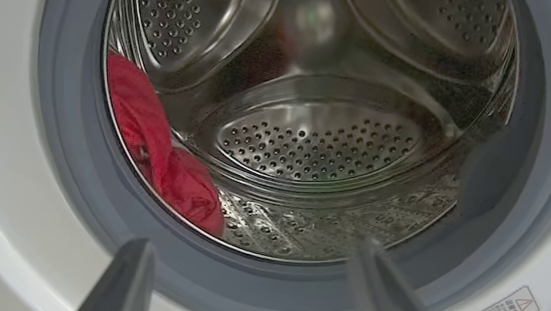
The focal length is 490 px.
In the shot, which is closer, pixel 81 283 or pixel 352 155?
pixel 81 283

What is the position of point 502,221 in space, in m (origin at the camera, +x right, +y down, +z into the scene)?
(0.150, 0.044, 0.328)

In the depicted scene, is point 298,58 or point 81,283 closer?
point 81,283

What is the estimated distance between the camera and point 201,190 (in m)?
0.470

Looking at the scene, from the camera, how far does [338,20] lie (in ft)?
2.174

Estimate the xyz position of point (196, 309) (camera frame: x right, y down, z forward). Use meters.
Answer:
(-0.064, 0.123, 0.381)

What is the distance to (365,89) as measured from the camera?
70.5 centimetres

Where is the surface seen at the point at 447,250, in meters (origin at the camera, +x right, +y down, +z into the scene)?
(0.130, 0.072, 0.370)

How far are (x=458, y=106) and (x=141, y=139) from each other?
44.2 centimetres

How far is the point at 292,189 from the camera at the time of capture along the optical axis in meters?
0.783

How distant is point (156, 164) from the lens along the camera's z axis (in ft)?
1.527

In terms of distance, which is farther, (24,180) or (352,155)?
(352,155)

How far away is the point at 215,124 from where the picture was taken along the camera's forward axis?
2.458 ft

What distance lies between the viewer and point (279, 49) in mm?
686

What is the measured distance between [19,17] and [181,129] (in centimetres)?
45.0

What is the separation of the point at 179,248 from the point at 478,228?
0.763 ft

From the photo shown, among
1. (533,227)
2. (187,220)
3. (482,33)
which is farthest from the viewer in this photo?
(482,33)

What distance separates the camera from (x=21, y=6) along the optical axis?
0.997 ft

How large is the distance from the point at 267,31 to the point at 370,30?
5.28 inches

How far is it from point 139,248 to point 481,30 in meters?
0.634

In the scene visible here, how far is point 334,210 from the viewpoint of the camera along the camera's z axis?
744 mm

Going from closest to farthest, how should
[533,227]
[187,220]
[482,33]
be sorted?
[533,227]
[187,220]
[482,33]

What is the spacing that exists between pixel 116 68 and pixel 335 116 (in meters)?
0.356
